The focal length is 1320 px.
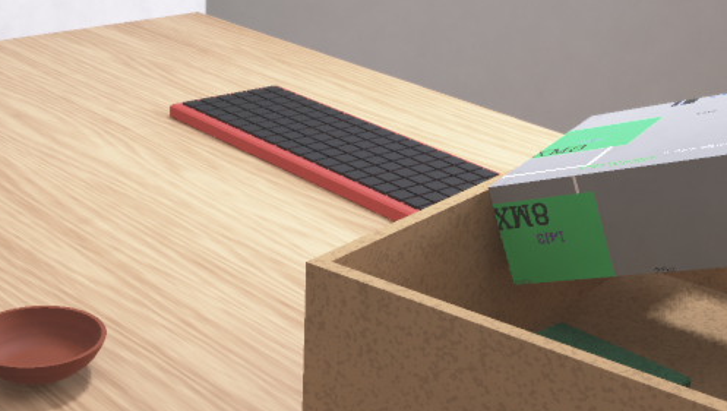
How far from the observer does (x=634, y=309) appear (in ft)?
3.004

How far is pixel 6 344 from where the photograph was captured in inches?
32.14

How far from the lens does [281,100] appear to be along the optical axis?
130.4 centimetres

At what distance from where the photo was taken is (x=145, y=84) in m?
1.399

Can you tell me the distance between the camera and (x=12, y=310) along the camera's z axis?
825mm

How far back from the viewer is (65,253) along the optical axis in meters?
0.972

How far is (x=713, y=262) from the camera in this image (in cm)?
72.5

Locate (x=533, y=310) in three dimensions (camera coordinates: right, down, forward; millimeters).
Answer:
(113, 70, 877)

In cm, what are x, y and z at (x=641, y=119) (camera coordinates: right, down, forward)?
(17.7, -5.5, 84.9)

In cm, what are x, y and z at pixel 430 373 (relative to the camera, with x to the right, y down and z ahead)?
(3.3, 8.2, 64.3)

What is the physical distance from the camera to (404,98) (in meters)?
1.386

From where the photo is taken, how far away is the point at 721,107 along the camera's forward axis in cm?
81.4
